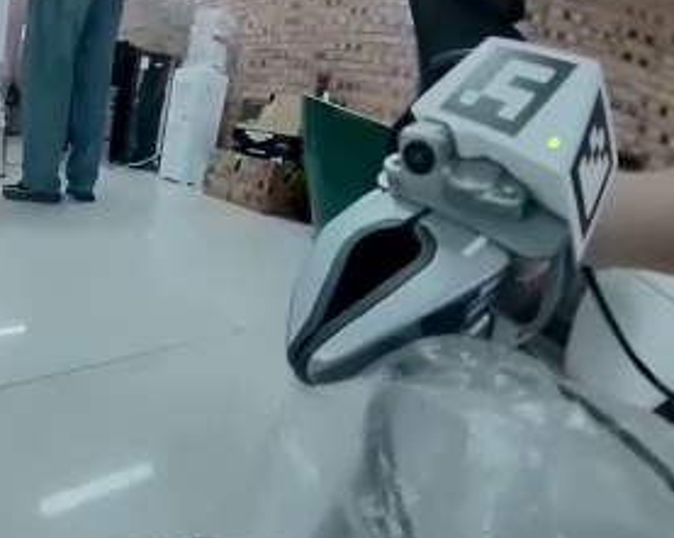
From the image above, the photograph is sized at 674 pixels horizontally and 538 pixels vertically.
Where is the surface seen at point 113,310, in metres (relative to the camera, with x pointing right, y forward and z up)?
(-0.423, 0.619, -0.064)

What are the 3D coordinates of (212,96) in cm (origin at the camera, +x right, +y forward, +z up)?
(-79.3, 254.1, 127.0)

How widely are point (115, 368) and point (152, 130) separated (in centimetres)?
319.4

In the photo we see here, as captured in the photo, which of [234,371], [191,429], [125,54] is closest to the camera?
[191,429]

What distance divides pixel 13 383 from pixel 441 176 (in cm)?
52.0

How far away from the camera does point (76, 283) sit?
26.62 inches

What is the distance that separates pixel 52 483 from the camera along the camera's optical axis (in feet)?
0.798

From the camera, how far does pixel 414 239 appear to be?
20.7 cm

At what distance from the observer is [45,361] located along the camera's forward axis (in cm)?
40.6

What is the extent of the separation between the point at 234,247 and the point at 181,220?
366 millimetres

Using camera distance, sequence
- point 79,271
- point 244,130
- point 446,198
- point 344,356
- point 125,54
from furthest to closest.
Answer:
point 125,54 → point 244,130 → point 79,271 → point 446,198 → point 344,356

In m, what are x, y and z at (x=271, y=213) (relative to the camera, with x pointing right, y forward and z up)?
(-0.379, 2.256, 0.343)

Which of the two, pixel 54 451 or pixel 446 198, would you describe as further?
pixel 54 451

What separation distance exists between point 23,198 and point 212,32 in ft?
6.205

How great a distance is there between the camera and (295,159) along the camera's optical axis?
7.238ft

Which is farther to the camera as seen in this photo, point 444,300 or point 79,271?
point 79,271

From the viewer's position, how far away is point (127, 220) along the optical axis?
4.277ft

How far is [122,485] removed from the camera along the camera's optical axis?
283 millimetres

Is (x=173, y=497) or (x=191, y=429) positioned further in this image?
(x=191, y=429)

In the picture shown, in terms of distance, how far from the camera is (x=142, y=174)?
106.72 inches

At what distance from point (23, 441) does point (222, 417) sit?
262 mm

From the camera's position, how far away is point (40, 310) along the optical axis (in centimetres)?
52.4

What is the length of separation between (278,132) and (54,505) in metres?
2.166
